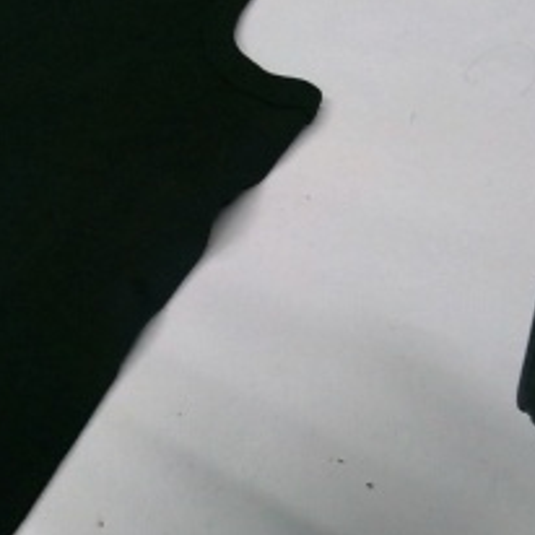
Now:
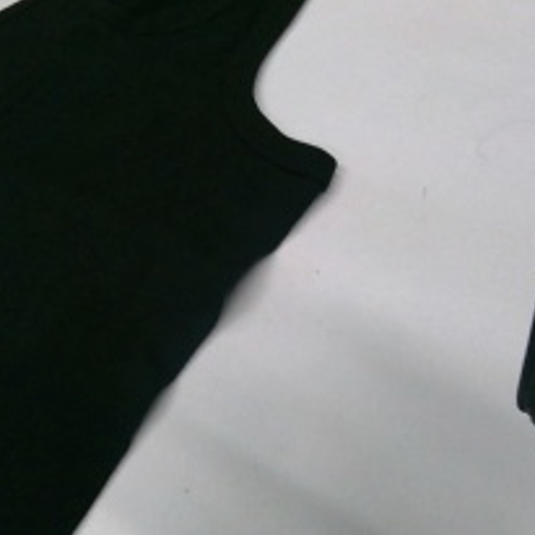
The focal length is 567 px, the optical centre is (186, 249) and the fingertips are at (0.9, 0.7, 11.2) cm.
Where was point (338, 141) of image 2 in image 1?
[323, 71]
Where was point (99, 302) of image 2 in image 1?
[82, 237]
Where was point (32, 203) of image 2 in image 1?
[10, 151]
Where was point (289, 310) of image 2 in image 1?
[280, 234]
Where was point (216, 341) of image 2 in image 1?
[206, 267]
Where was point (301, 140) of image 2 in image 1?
[284, 75]
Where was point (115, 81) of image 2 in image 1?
[93, 35]
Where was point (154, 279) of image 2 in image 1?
[138, 212]
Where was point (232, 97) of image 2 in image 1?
[213, 43]
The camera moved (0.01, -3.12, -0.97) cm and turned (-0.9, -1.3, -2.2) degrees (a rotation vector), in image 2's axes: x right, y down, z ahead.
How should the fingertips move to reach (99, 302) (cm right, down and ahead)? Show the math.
Same point in image 1: (82, 237)
Lens distortion: small
Corrected for the turn = (82, 237) rotated by (0.9, 1.3, 2.2) degrees = (96, 224)
Parallax in y = 224 − 302 = -78 px
Pixels from centre = 224 − 249 = -25 px
Depth = (focal length × move down − pixels from centre × move ahead) ÷ parallax = (567 × (-3.12) − (-25) × (-0.97)) ÷ (-78) = (-1769.04 − 24.25) ÷ (-78) = -1793.29 ÷ (-78) = 23.0 cm
Right of the camera = (x − centre x) × depth ÷ focal length = (99 − 186) × 23.0 ÷ 567 = -3.5 cm
Down from the camera = (y − centre y) × depth ÷ focal length = (302 − 249) × 23.0 ÷ 567 = 2.1 cm
Offset = (right, down, depth) − fingertips = (-3.5, 2.1, 23.0) − (0.9, 0.7, 11.2) = (-4.4, 1.4, 11.8) cm
Between the fingers? no
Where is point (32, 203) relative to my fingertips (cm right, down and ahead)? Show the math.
Same point in image 1: (10, 151)
Lens distortion: small
Corrected for the turn = (10, 151) rotated by (0.9, 1.3, 2.2) degrees = (28, 136)
Parallax in y = 136 − 203 = -67 px
Pixels from centre = 136 − 249 = -113 px
Depth = (focal length × move down − pixels from centre × move ahead) ÷ parallax = (567 × (-3.12) − (-113) × (-0.97)) ÷ (-67) = (-1769.04 − 109.61) ÷ (-67) = -1878.65 ÷ (-67) = 28.0 cm
Right of the camera = (x − centre x) × depth ÷ focal length = (32 − 186) × 28.0 ÷ 567 = -7.6 cm
Down from the camera = (y − centre y) × depth ÷ focal length = (203 − 249) × 28.0 ÷ 567 = -2.3 cm
Offset = (right, down, depth) − fingertips = (-7.6, -2.3, 28.0) − (0.9, 0.7, 11.2) = (-8.5, -3.0, 16.8) cm
Between the fingers? no
